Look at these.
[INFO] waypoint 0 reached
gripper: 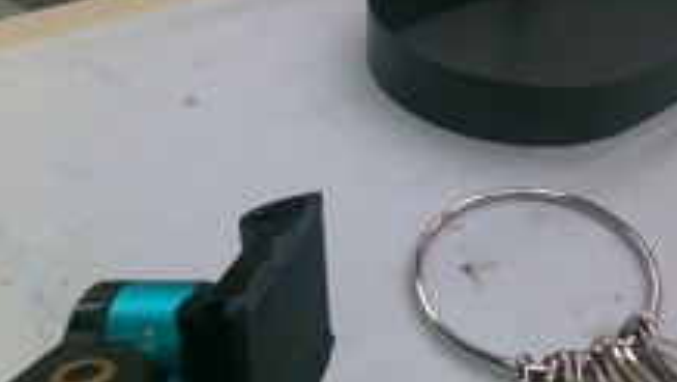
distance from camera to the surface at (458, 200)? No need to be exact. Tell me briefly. It's about 10in away.
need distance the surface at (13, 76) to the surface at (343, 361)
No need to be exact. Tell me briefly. Close to 9in.
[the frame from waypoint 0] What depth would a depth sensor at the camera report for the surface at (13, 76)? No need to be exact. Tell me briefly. 13in.
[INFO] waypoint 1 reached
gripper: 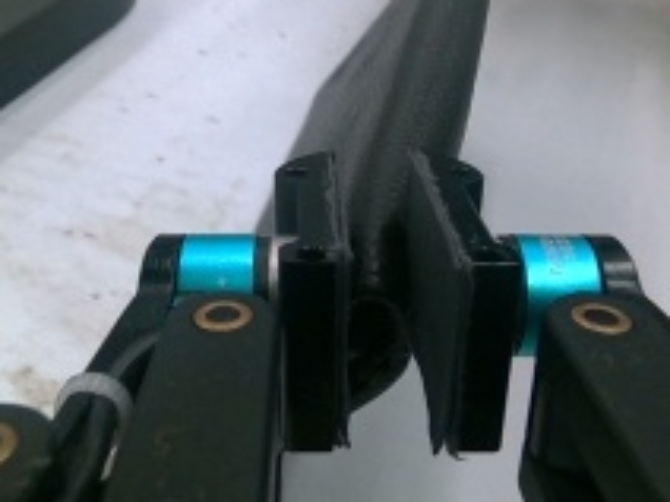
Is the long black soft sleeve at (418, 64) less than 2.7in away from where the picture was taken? No.
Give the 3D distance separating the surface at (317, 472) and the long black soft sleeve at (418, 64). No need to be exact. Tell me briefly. 4in
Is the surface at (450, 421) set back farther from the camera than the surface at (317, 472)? No.
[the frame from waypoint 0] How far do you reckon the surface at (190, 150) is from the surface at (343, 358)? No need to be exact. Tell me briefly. roughly 5in
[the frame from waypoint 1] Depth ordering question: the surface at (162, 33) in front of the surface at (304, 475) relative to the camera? No.
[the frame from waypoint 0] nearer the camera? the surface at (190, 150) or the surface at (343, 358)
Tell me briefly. The surface at (343, 358) is closer.
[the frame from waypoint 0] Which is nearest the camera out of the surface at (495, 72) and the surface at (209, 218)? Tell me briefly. The nearer one is the surface at (209, 218).
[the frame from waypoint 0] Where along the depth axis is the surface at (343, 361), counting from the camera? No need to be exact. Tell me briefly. It's roughly 8in from the lens.
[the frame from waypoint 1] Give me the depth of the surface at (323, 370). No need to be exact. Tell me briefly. Depth: 3in.
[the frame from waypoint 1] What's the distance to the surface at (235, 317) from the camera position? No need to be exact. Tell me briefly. It's about 3in away.
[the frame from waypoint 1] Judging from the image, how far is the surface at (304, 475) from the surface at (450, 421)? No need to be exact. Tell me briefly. I get 4in.
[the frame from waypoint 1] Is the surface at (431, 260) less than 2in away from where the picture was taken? No.
